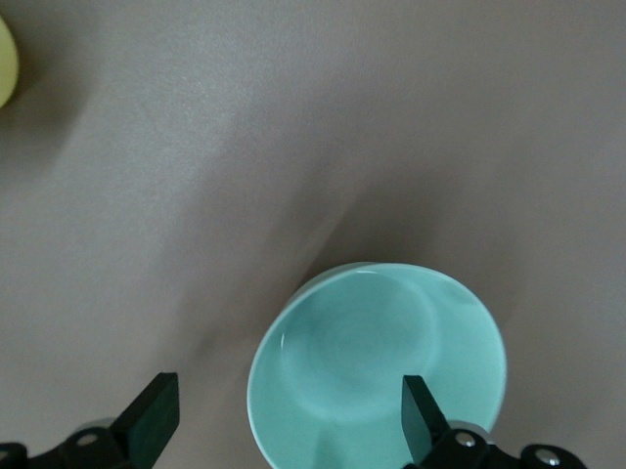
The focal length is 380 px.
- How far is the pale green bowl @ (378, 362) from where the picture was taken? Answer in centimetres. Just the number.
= 20.3
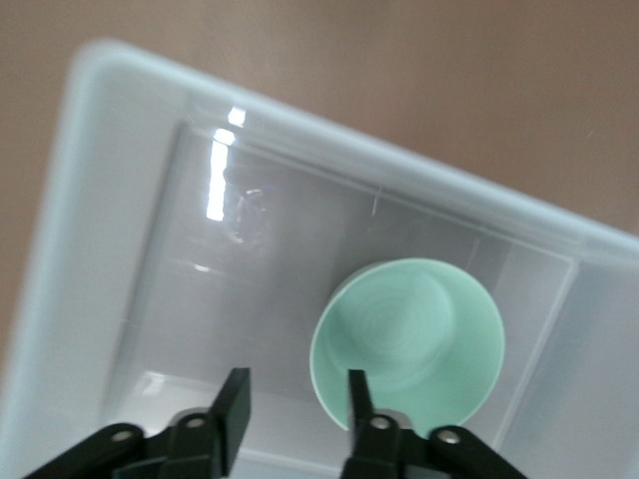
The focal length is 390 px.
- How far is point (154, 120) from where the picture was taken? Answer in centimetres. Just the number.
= 20.1
